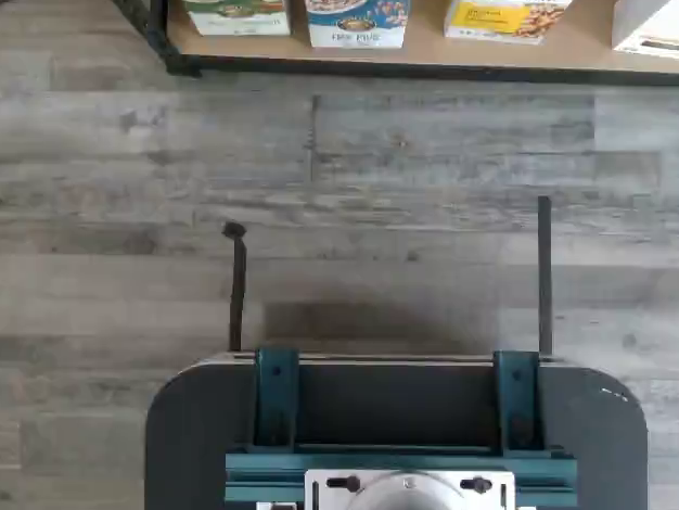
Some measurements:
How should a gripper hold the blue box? Grip it gently by its opposite sides so the cardboard isn't crushed.
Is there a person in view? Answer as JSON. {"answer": false}
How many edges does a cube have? Twelve edges
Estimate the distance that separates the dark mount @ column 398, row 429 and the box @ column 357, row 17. 496 mm
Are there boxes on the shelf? Yes, several boxes.
